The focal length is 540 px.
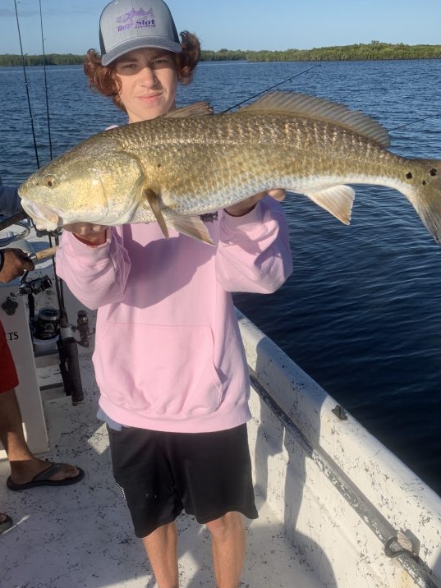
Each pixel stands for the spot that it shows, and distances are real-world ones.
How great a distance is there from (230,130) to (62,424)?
310 cm

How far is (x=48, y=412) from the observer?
4.48 metres

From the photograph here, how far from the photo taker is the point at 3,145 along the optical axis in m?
24.0

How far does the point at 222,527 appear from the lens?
2.39m

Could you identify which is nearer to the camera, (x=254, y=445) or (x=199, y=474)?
(x=199, y=474)

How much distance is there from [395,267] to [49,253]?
925 centimetres

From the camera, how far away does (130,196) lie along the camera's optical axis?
1990 millimetres

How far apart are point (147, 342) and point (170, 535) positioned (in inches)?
39.7

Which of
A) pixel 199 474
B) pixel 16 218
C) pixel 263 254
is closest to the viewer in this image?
pixel 263 254

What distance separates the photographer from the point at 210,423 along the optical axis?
2.17 meters

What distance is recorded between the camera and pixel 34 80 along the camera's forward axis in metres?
73.3

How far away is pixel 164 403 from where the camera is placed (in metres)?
2.15

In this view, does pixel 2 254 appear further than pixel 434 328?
No

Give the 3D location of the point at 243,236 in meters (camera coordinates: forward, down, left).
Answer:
(1.92, -0.20, -0.08)

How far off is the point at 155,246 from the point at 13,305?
181cm

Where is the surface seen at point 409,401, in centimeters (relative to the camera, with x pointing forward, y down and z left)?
(711, 141, -245)

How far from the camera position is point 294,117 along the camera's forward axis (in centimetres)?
218

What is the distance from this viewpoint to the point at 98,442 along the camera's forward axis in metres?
4.14

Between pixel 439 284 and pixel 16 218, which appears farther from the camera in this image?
pixel 439 284

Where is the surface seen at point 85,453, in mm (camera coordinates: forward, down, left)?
(4028, 1207, 1019)

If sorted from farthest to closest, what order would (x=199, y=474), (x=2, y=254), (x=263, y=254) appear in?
(x=2, y=254)
(x=199, y=474)
(x=263, y=254)

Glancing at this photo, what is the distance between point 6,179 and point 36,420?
16220mm

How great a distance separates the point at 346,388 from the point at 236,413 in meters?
5.66
